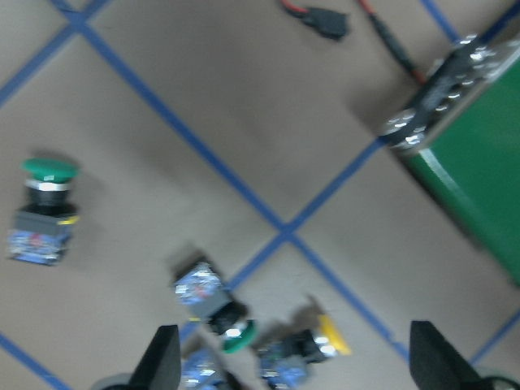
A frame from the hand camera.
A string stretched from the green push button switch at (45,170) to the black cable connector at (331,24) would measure 251 mm.
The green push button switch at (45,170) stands 36 mm high.
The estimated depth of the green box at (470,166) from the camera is 284 mm.
